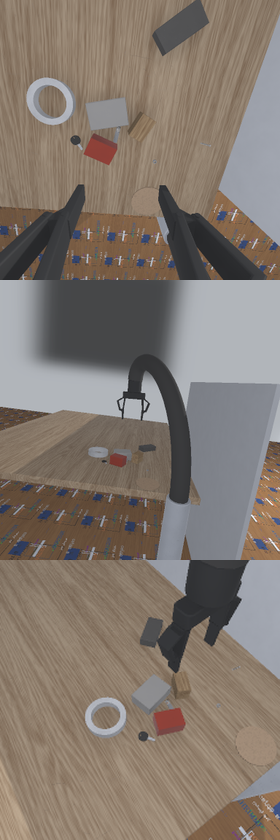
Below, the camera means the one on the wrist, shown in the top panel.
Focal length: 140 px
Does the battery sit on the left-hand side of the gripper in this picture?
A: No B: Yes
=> B
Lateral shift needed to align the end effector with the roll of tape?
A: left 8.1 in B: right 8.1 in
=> A
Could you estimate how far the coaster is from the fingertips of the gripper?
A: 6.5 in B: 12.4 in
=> B
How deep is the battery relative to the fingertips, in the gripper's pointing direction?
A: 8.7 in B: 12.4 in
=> A
